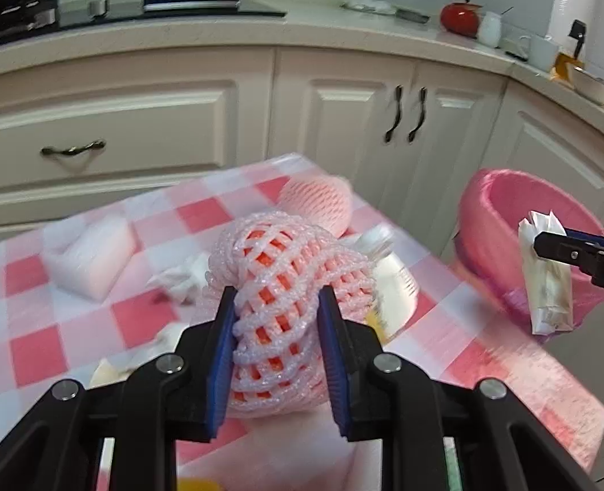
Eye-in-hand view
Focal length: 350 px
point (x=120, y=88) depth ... 48.3 centimeters
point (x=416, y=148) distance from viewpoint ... 77.9 centimeters
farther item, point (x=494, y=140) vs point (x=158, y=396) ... point (x=494, y=140)
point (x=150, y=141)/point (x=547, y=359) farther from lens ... point (x=150, y=141)
